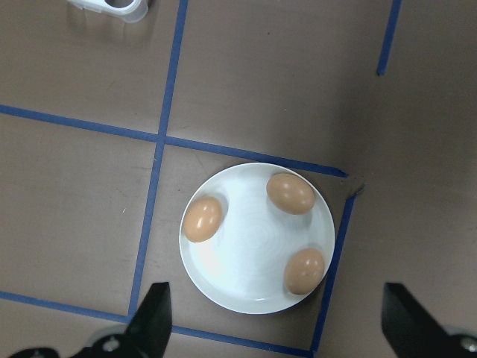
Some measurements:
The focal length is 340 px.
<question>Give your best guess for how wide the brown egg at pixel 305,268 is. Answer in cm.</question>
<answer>Probably around 4.8 centimeters.</answer>
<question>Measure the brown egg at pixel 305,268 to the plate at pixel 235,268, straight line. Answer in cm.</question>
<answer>I'd say 9.3 centimeters.</answer>
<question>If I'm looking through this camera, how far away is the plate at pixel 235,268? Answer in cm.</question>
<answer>Roughly 45.9 centimeters from the viewpoint.</answer>
